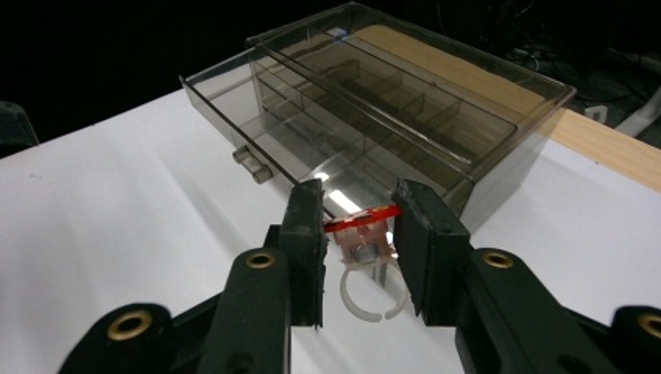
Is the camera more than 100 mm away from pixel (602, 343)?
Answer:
no
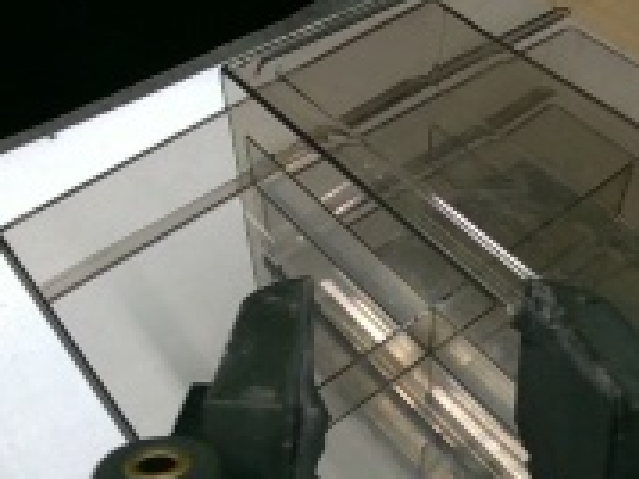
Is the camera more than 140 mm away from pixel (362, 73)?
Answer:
yes
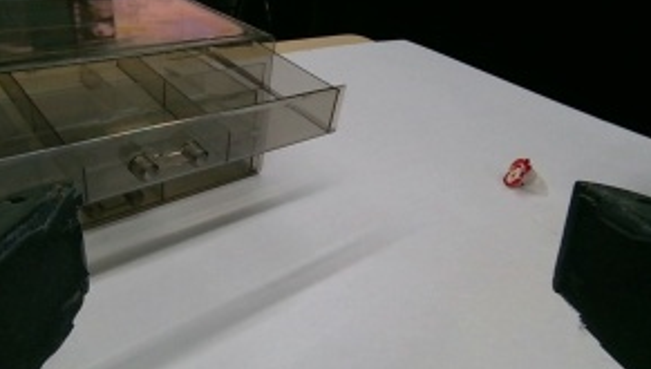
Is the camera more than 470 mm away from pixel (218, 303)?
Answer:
no
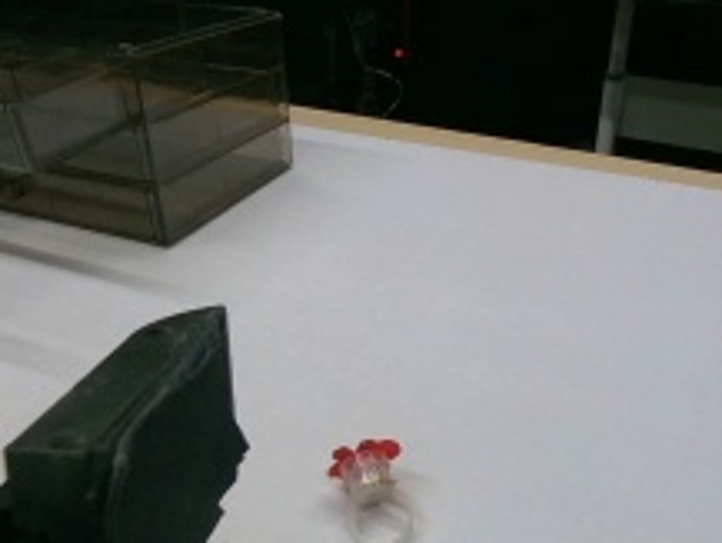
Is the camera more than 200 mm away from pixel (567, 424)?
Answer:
yes
